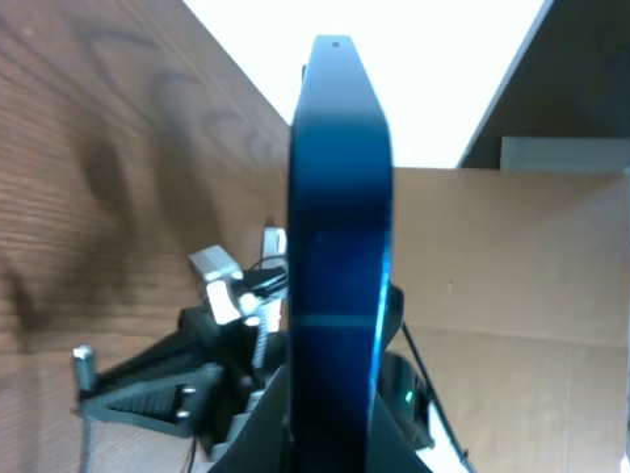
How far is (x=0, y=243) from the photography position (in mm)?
263

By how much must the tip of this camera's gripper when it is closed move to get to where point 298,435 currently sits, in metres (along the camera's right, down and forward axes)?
(-0.004, -0.005, -0.034)

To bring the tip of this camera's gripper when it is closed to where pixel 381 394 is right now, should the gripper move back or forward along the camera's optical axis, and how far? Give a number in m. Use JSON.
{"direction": "forward", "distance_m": 0.245}

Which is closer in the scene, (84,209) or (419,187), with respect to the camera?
(84,209)

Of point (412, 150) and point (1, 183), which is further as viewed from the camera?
point (412, 150)

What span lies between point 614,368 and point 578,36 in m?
1.404

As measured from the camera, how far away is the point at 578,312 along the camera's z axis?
99.5cm

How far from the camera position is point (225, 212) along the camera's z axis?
583mm

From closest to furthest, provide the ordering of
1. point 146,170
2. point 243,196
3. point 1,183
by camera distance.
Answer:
point 1,183
point 146,170
point 243,196

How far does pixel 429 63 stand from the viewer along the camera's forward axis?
1.770 feet

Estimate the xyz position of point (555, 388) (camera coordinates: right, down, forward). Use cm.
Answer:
(57.7, 36.3, 100.1)

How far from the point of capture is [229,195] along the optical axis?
1.948ft

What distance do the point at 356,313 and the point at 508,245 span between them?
109.6cm

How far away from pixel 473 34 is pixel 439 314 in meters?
0.754

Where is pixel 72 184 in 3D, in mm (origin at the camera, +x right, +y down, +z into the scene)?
(-178, -38, 316)

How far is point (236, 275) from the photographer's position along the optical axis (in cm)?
27.6

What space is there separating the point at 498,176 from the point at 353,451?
43.66 inches

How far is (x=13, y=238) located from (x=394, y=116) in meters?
0.617

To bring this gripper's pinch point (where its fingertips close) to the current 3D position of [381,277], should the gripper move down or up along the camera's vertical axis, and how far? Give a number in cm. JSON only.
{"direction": "up", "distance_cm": 2.9}

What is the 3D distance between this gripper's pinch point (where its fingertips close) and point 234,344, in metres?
0.222

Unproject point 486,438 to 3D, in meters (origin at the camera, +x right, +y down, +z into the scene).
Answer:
(0.422, 0.496, 1.033)

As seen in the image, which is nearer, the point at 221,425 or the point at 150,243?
the point at 221,425

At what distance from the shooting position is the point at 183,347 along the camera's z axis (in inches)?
11.44

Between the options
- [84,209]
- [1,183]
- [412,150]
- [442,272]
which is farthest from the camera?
[442,272]

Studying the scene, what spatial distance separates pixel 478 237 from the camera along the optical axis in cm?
106.1

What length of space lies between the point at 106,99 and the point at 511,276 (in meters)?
0.973

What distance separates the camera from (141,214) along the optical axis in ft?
1.314
